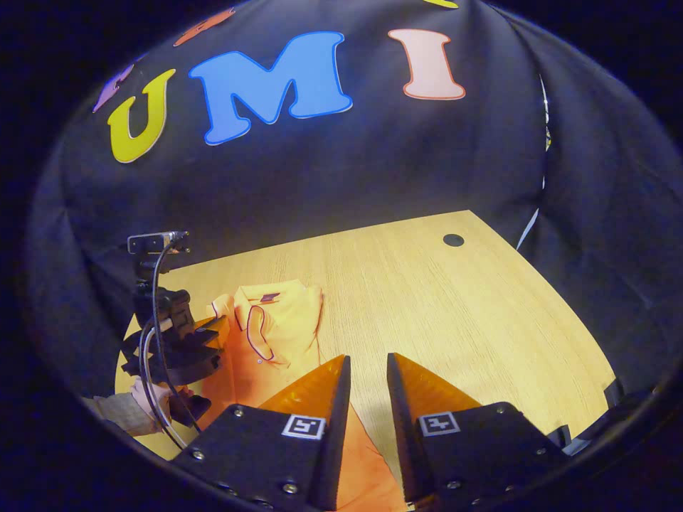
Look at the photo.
> what depth is pixel column 390, row 194 at
575mm
> what depth is pixel column 558, row 306 at
262mm
> what depth is pixel column 430, row 317 at
338mm
> what depth is pixel column 371, row 235 at
592mm
> what depth is pixel column 332, row 304 at
410mm
> what depth is pixel column 346, row 91 at
385mm
> Is it more than 750mm from the camera to pixel column 252, row 153?
no
> Not the pixel distance, the real one: how far is pixel column 558, row 306 from pixel column 332, row 304?
431mm
